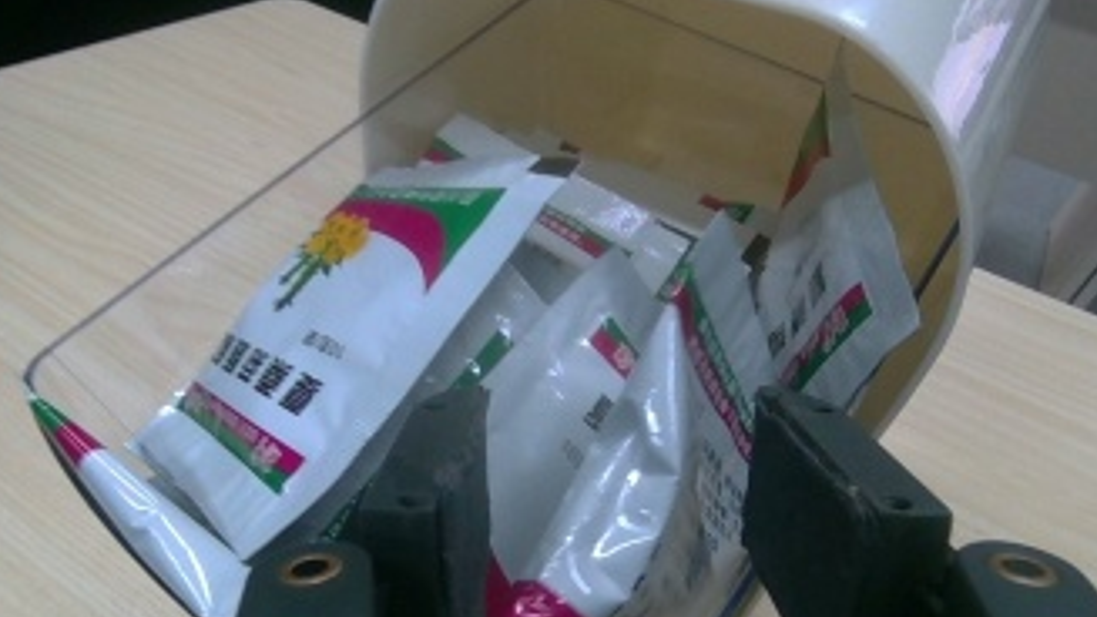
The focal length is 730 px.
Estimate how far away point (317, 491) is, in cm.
10.8
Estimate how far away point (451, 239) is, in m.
0.125
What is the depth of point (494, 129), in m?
0.198
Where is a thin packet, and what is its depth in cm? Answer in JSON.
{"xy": [343, 326], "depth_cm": 12.5}
